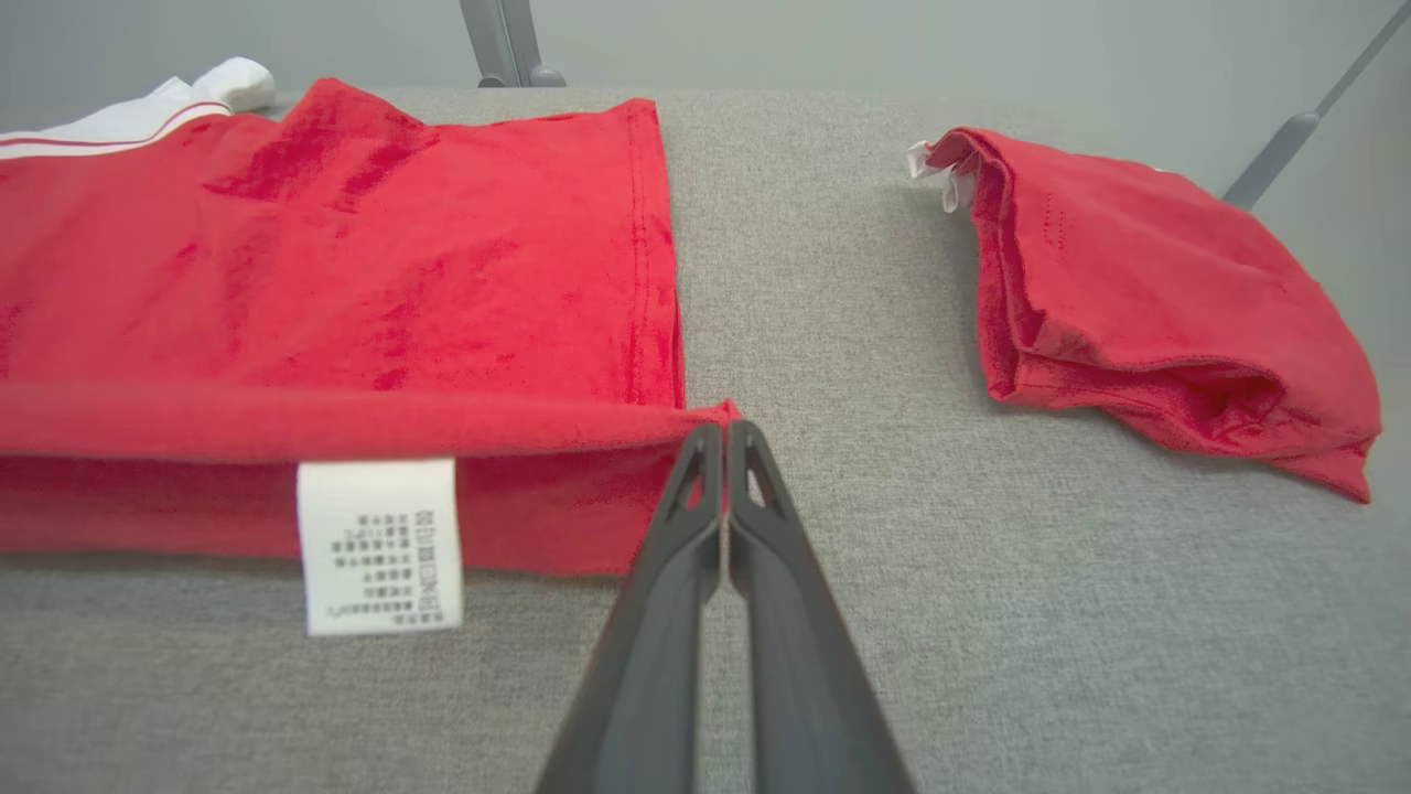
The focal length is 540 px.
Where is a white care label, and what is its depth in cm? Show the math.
Pixel: (380, 544)
Opposite edges: (375, 462), (386, 633)
Span in the image = √((386 − 375)² + (633 − 462)²) = 171 px
Actual span ≈ 3.0 cm
Distance from the camera = focal length × actual span ÷ span in the image = 540 × 3.0 ÷ 171 = 9.5 cm
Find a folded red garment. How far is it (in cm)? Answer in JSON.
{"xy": [1146, 298], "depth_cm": 18.4}
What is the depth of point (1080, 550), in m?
0.173
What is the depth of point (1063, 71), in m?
0.618
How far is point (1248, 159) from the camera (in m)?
0.688
